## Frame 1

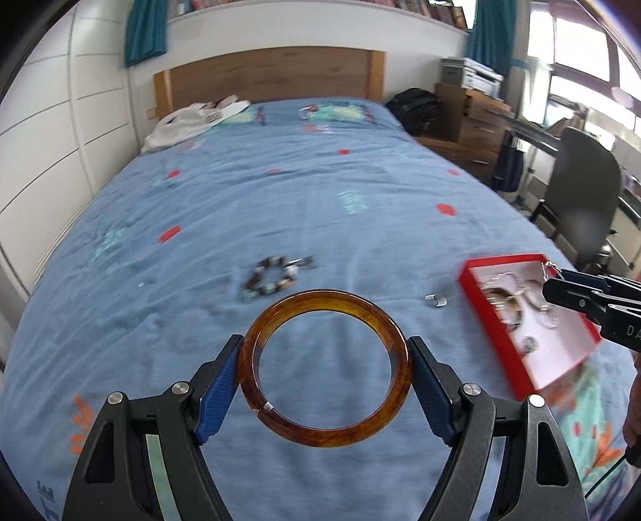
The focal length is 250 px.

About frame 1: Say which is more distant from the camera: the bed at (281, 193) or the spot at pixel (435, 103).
The spot at pixel (435, 103).

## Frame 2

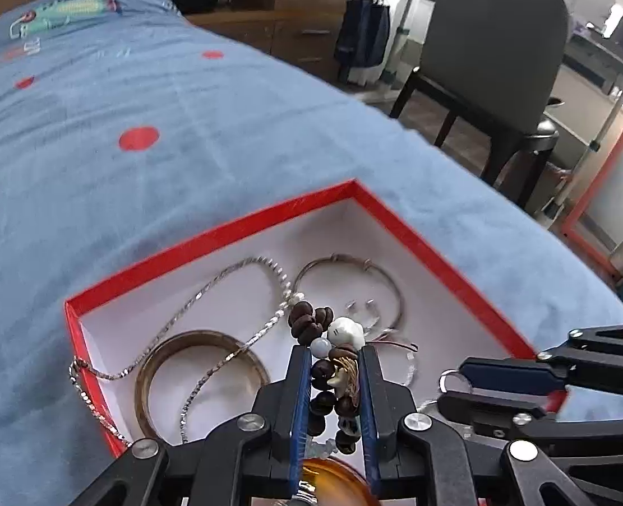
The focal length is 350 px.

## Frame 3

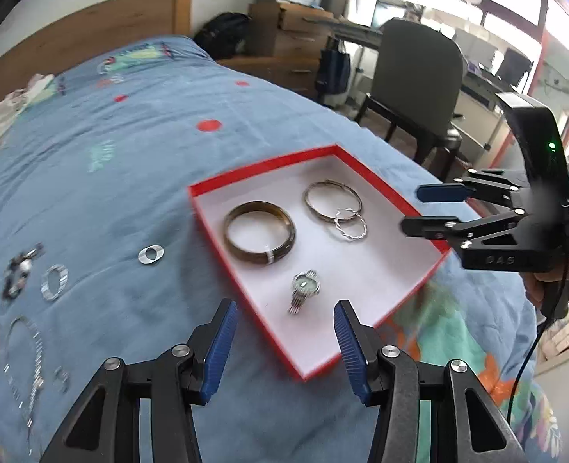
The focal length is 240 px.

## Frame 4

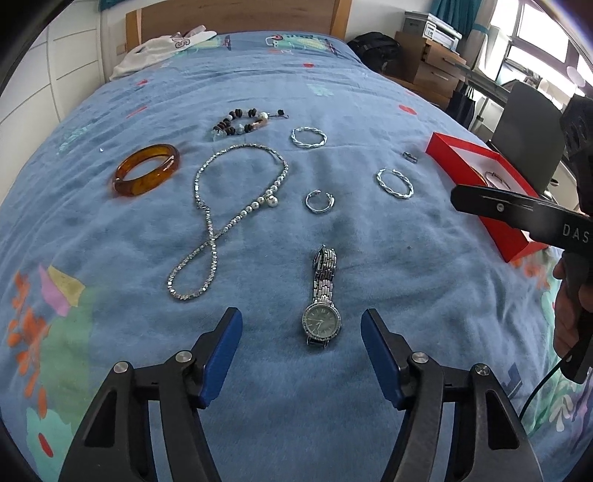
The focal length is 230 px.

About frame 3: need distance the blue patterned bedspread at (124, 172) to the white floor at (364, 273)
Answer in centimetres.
Somewhere around 33.6 centimetres.

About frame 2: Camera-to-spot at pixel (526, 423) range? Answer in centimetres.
The camera is 10.0 centimetres from the spot at pixel (526, 423).

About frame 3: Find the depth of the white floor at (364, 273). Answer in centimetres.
Estimated at 22.8 centimetres.

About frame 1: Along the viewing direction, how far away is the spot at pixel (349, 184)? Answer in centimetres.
It's 52.3 centimetres away.

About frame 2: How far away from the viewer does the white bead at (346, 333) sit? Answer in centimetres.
It's about 12.1 centimetres away.

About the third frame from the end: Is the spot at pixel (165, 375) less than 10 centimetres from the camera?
No.

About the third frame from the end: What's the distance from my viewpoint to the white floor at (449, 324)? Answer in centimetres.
Approximately 21.0 centimetres.

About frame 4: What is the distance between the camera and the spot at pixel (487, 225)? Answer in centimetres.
About 19.3 centimetres.

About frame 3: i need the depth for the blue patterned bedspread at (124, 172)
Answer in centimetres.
I'd estimate 27.9 centimetres.

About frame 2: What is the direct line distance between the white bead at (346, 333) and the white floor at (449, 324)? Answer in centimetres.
The distance is about 11.9 centimetres.

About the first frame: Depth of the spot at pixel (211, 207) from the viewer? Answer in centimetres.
Roughly 43.8 centimetres from the viewpoint.

